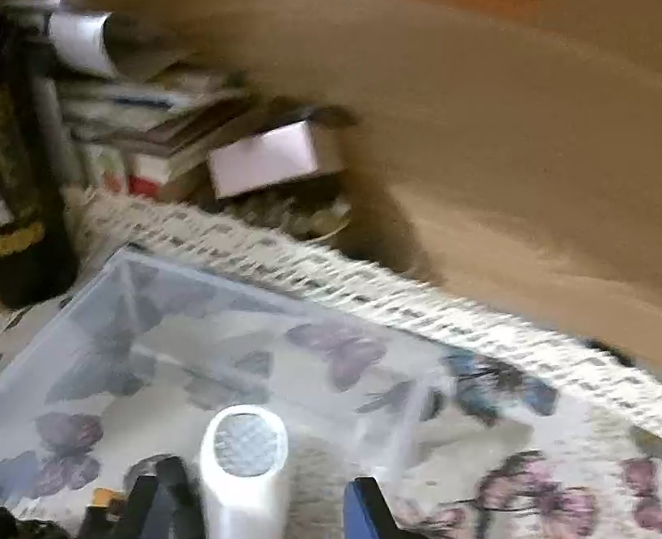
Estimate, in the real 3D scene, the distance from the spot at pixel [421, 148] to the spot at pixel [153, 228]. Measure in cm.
The distance is about 19.4 cm.
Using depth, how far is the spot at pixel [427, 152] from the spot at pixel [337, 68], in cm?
Just about 8.6 cm.
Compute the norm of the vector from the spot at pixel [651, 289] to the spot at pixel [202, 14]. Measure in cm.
Somewhere around 39.2 cm.
